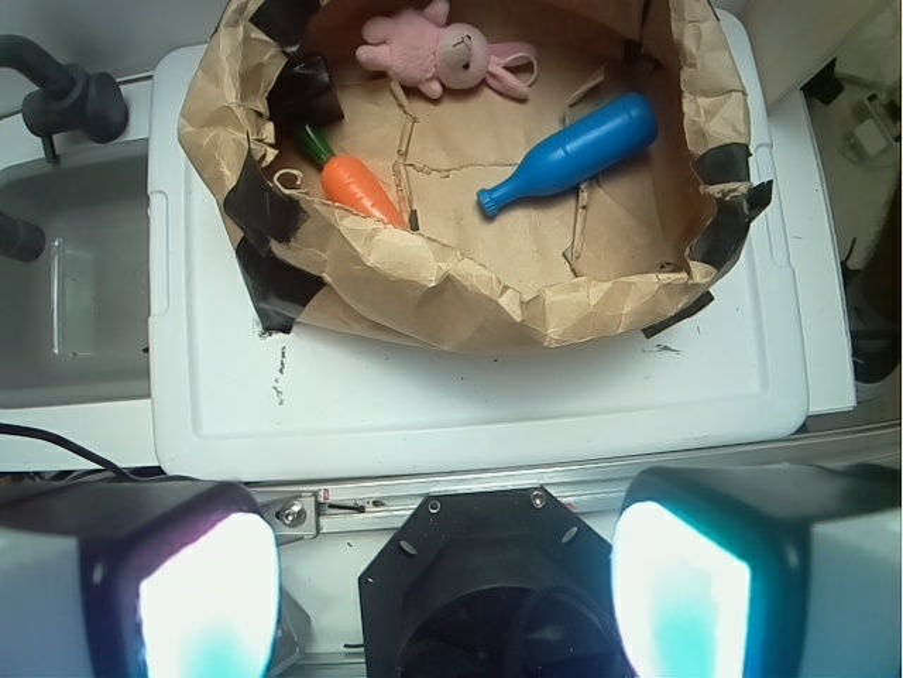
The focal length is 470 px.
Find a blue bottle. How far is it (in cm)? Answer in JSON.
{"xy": [572, 154], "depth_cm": 26.2}
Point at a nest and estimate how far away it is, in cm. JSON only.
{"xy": [466, 290], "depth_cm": 17.0}
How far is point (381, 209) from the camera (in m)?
0.270
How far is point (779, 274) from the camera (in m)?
0.267
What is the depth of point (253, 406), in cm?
28.3
